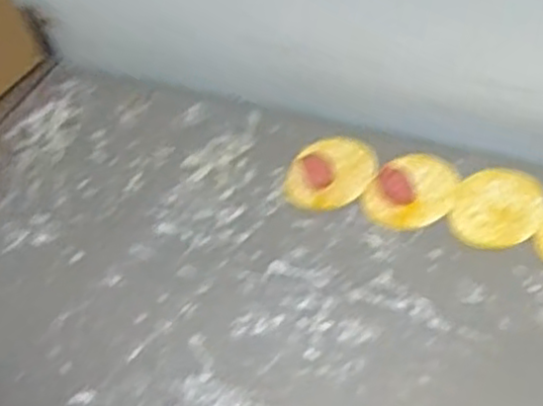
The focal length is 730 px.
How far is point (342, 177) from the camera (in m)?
0.71
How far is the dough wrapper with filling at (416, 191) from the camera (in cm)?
67.8
